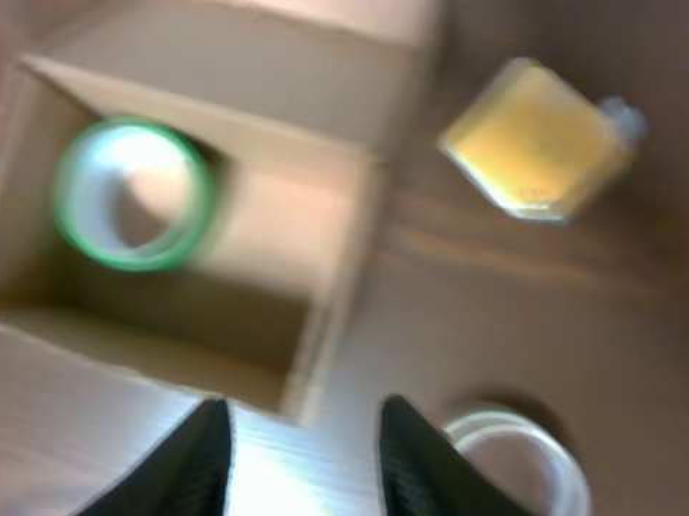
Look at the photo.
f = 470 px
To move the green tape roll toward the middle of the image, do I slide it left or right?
right
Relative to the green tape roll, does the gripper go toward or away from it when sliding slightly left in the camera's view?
toward
